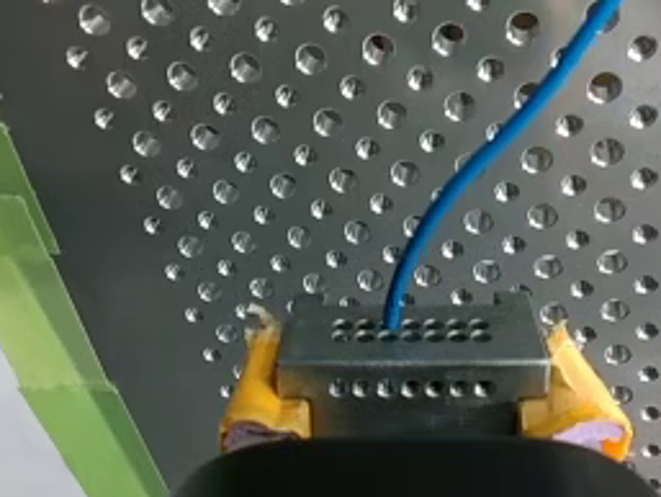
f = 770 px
Which is nearer in depth, pixel (163, 258) or pixel (567, 132)?

pixel (567, 132)

What is the Euclidean distance between pixel (533, 204) and pixel (567, 132)? [metres] Digits only.

0.026

How far back from the lens is pixel (533, 204)? [metres] Digits only.

0.237

Which object lies further away from the lens, pixel (651, 137) or pixel (106, 227)?

pixel (106, 227)

Depth-wise, which is further back, pixel (639, 78) or pixel (291, 166)?

pixel (291, 166)

